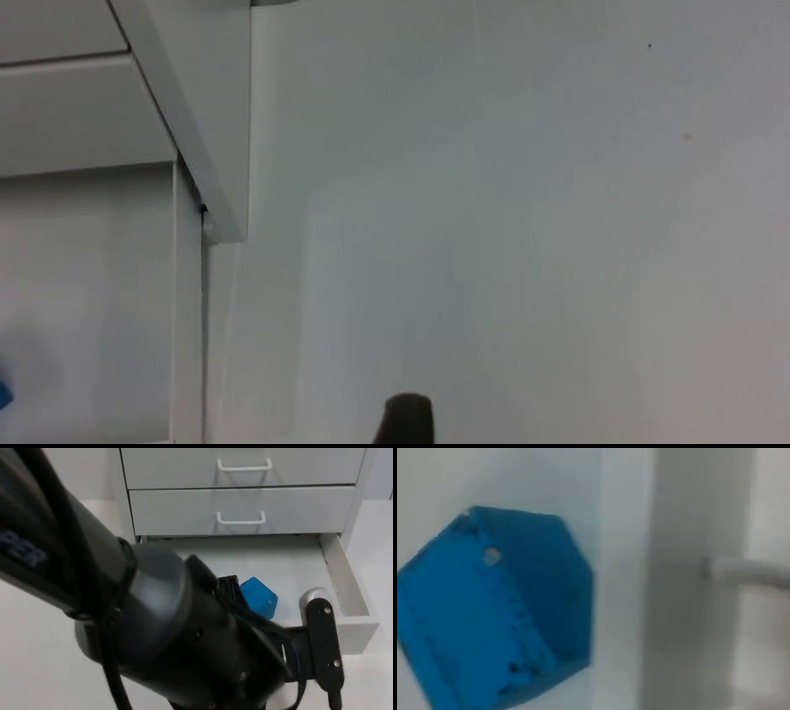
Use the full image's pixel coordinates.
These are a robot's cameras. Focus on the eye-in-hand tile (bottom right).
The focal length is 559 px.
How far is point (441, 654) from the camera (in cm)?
16.9
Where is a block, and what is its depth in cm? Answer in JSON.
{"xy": [490, 614], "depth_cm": 15.8}
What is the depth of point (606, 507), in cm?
12.8
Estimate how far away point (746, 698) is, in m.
0.17
